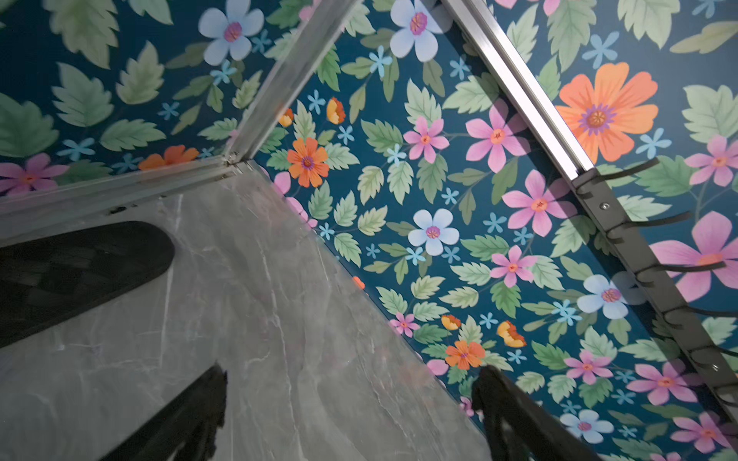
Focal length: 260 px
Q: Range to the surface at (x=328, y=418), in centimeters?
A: About 33.4 cm.
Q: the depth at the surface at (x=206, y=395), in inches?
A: That's 3.1 in.
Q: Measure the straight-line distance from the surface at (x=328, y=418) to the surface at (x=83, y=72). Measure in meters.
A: I get 0.426 m.
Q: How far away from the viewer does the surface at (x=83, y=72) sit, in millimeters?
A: Around 227 mm.
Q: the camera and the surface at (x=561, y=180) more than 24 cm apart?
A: Yes.
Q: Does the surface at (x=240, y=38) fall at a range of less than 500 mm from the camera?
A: Yes.
